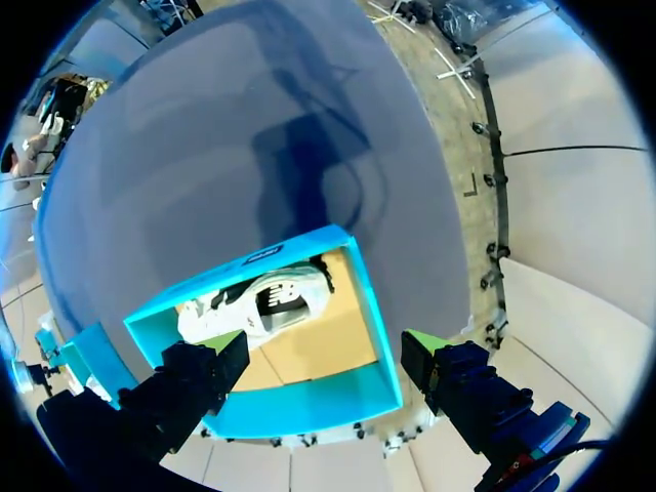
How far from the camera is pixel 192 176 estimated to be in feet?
1.031

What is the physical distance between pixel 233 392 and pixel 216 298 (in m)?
0.298

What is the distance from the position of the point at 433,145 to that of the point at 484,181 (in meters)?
1.195

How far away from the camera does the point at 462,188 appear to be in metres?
1.118

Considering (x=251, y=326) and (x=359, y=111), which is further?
(x=359, y=111)

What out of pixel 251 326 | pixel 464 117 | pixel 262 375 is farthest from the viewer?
pixel 464 117

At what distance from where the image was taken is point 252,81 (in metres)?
0.285

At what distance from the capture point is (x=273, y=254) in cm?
25.4

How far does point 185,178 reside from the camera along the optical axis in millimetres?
314

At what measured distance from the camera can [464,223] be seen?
1167 millimetres

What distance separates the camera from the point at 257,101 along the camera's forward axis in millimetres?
296

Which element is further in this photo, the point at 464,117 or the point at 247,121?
the point at 464,117

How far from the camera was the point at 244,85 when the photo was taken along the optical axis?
286 mm

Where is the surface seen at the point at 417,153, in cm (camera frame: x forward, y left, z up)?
(33.2, -16.2, 17.3)

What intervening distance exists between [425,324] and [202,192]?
0.501 meters

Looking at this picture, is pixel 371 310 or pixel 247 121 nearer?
pixel 371 310

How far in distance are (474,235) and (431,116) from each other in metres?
0.805

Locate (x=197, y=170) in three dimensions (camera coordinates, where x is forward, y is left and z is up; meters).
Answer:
(0.313, 0.226, 0.141)

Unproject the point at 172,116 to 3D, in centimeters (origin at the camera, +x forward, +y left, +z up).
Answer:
(28.3, 30.2, 26.4)

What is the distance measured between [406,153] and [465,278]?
28.3 cm

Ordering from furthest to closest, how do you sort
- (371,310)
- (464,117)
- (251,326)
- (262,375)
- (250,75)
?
1. (464,117)
2. (262,375)
3. (250,75)
4. (251,326)
5. (371,310)

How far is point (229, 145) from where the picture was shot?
309 mm

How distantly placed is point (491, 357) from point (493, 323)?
0.385 m
